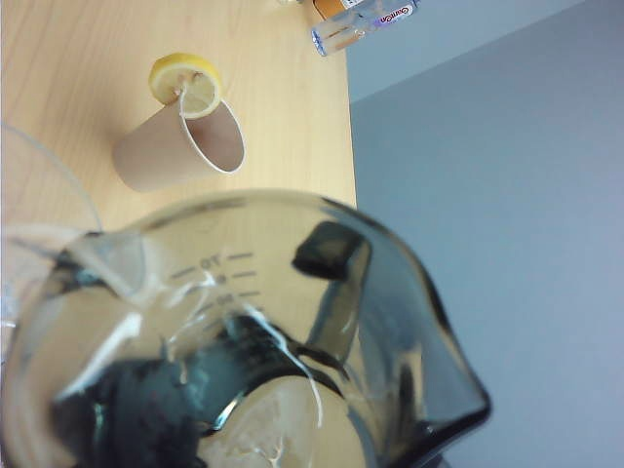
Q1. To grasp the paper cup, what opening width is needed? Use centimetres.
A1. Something like 6.1 centimetres.

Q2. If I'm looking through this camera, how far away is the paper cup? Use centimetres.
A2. Roughly 35.0 centimetres.

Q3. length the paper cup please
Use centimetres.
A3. 11.0 centimetres.

